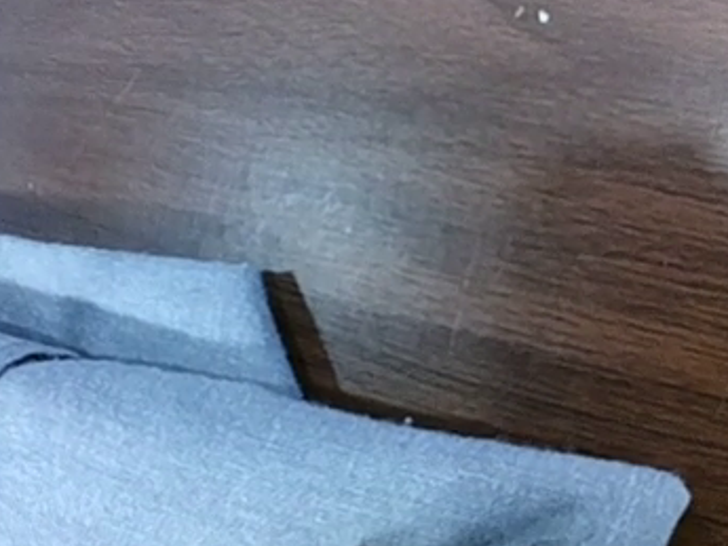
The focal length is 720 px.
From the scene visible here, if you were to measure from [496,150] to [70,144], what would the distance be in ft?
0.32

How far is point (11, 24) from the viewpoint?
168 millimetres

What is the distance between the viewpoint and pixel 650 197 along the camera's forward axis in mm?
97

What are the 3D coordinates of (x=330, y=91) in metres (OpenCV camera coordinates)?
(-0.006, -0.031, 0.121)

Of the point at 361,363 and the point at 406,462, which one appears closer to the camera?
the point at 406,462

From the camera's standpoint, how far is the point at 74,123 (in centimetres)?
15.2

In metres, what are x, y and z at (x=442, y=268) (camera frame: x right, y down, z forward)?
(0.012, -0.001, 0.111)

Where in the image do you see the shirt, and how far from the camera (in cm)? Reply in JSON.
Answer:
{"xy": [171, 528], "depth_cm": 10.2}

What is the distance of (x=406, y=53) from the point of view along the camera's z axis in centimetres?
11.5

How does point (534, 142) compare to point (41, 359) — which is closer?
point (534, 142)

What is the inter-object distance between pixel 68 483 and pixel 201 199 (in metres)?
0.06

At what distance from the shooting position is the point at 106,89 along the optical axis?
0.15m

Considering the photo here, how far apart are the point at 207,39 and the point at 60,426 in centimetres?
7.8

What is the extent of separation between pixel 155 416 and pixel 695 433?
81 millimetres

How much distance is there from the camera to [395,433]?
0.10 meters

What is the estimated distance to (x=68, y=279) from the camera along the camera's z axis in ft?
0.43

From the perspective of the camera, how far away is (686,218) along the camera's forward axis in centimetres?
9.4
